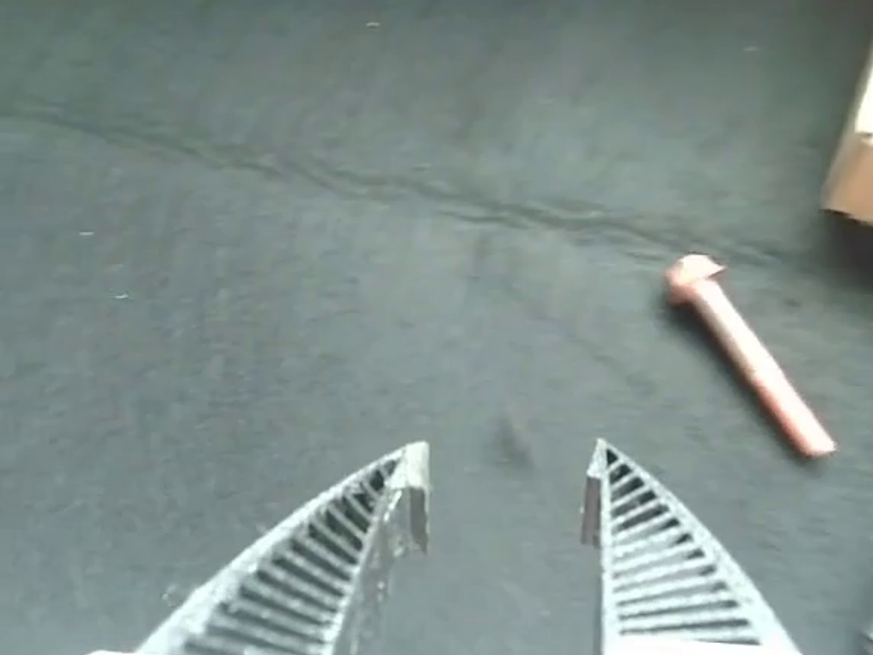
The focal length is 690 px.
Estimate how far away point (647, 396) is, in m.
0.220
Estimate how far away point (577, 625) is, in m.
0.197
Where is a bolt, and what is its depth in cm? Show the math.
Pixel: (748, 354)
Endpoints: (681, 258), (805, 455)
Size in the image = √((805 - 681)² + (455 - 258)²) = 233 px
Actual size ≈ 7.3 cm
Depth = focal length · actual size / size in the image = 690 · 7.3 / 233 = 21.6 cm
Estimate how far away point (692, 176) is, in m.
0.250
